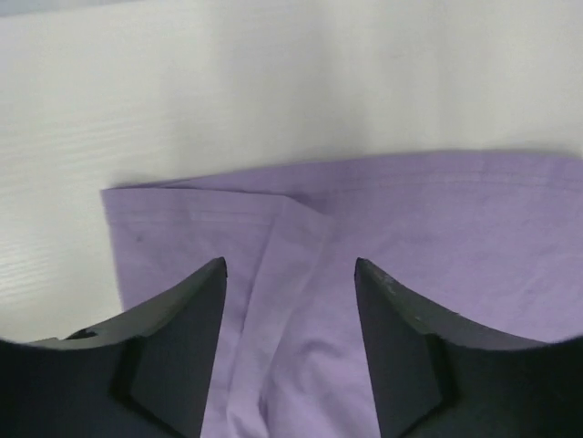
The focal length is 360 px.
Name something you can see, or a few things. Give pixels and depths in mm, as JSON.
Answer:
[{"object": "flat lilac cloth", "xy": [437, 238], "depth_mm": 230}]

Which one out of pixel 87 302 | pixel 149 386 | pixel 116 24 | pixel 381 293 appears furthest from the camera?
pixel 87 302

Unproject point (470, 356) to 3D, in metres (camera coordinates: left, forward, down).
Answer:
(-0.027, 0.051, 0.020)

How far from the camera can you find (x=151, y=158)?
0.692ft

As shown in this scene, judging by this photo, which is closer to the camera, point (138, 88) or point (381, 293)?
point (381, 293)

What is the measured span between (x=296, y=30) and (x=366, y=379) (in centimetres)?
22.7

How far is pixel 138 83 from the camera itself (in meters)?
0.20

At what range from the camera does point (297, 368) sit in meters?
0.24

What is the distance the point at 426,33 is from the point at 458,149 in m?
0.07

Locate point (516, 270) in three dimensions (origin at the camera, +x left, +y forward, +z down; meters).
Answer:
(-0.158, 0.238, 0.035)

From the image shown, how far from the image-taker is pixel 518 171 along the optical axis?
0.23m

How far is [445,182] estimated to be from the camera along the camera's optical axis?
8.82 inches

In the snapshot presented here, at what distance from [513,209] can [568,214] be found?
0.04m

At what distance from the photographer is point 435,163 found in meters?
0.22

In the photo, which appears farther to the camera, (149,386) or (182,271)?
(182,271)

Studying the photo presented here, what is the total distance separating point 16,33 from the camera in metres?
0.19

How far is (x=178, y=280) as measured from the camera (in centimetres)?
22.5

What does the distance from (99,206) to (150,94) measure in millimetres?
73
